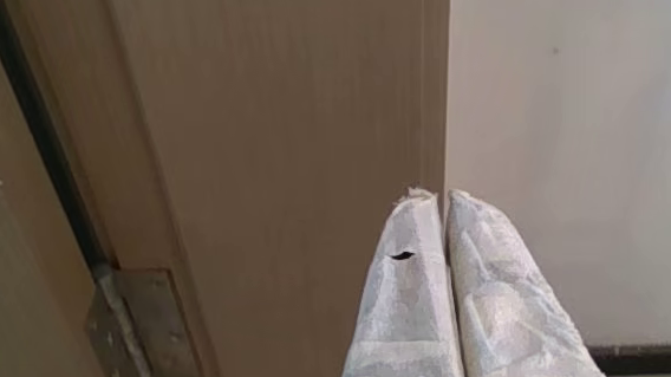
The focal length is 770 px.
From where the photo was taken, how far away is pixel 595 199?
0.724 metres

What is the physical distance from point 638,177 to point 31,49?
0.519m

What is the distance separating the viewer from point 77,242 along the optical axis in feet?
1.832

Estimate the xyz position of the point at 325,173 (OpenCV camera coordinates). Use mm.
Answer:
(-6, -9, 512)

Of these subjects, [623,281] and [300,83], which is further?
[623,281]

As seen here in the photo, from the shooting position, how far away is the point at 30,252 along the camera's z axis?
491 millimetres

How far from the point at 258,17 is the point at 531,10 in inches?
10.08

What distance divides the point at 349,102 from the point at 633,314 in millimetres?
514

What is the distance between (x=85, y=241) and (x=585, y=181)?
1.440 ft

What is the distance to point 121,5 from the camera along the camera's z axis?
44.6 cm

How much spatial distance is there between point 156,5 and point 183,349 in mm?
316

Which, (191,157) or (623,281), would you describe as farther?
(623,281)

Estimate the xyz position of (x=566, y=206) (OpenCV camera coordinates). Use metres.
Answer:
(0.221, 0.018, 0.729)

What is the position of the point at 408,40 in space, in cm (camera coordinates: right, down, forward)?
(4.2, -8.3, 44.9)

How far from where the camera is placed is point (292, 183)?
51.9 centimetres

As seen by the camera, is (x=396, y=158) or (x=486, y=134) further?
(x=486, y=134)

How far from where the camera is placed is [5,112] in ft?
1.539

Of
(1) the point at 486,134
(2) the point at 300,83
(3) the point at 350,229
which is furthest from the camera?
(1) the point at 486,134

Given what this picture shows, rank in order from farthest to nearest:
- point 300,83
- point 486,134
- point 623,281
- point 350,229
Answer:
point 623,281, point 486,134, point 350,229, point 300,83

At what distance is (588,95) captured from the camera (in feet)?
2.136

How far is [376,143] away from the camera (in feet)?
1.628

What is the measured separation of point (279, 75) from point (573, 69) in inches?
11.25

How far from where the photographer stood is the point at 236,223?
0.545 metres
